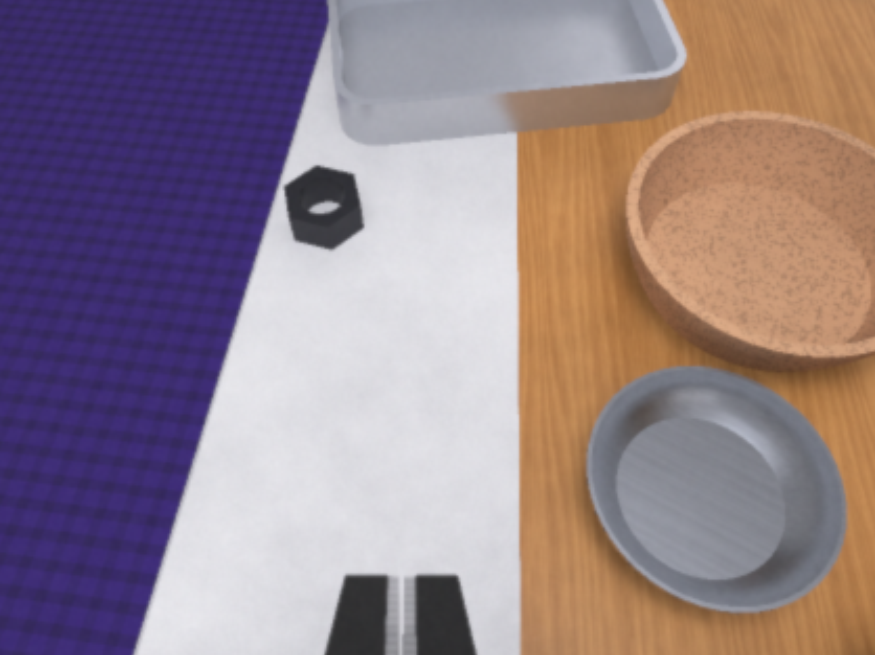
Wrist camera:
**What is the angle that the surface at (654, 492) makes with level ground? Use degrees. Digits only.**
0

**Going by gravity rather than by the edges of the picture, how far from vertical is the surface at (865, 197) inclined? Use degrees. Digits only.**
19

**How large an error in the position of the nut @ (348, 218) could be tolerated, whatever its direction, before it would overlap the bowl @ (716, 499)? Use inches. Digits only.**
5.3

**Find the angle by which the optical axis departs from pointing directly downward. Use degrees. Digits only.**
30

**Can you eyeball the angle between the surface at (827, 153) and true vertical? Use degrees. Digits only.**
14

